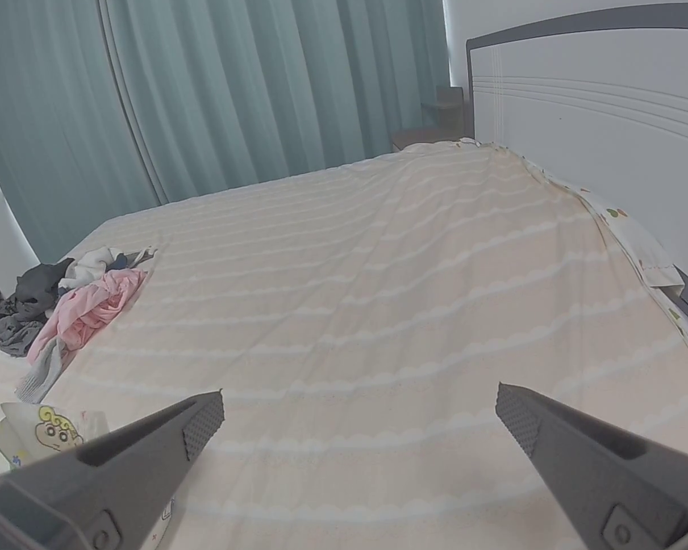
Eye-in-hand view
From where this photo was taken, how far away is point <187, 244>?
86.6 cm
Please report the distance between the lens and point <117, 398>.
40.6 cm
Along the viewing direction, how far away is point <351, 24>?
113.1 cm
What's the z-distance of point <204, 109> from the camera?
132.0 cm
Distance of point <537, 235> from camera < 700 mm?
Yes
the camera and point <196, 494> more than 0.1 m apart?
Yes
